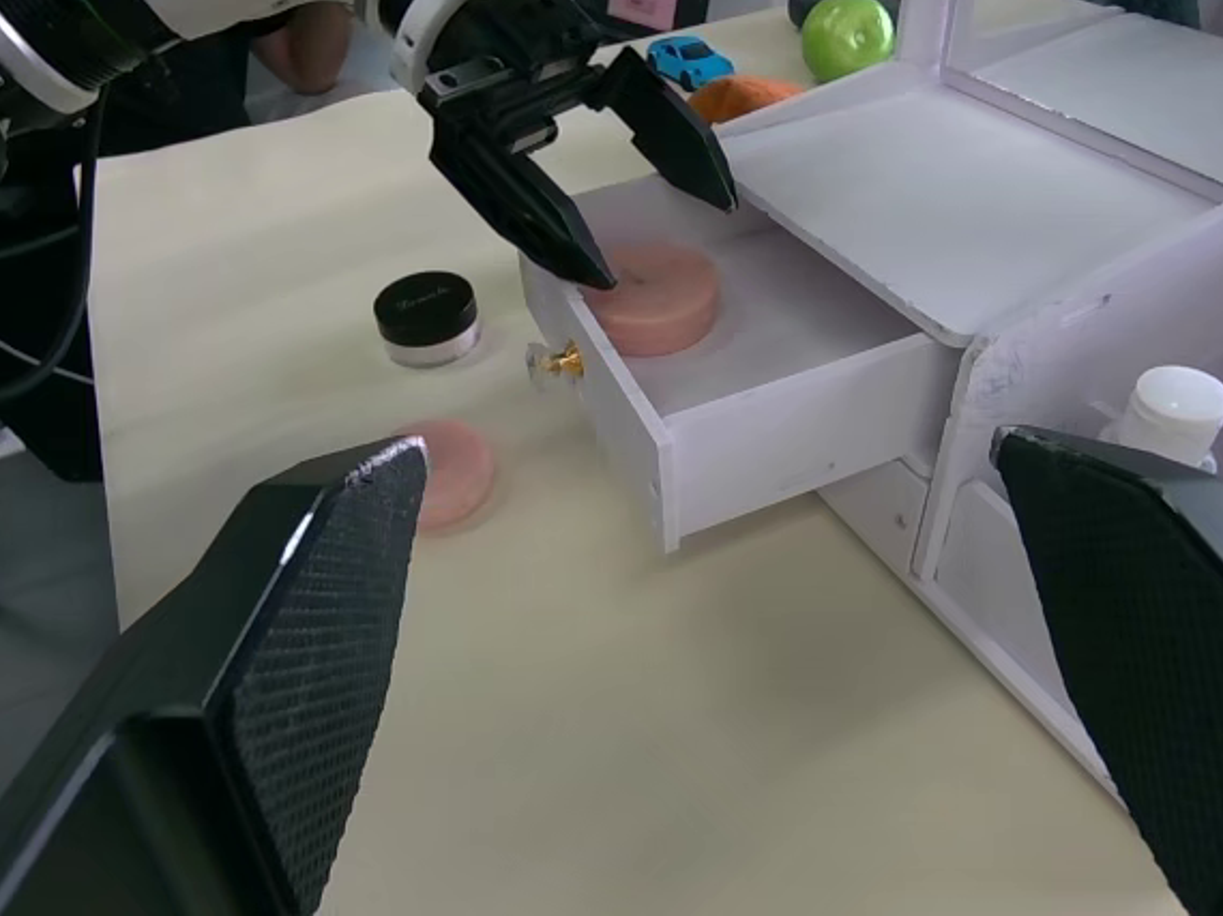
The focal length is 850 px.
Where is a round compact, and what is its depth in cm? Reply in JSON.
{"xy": [428, 309], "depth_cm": 43.4}
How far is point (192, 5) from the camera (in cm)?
29.0
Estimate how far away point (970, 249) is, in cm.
27.4
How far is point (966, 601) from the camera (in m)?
0.289
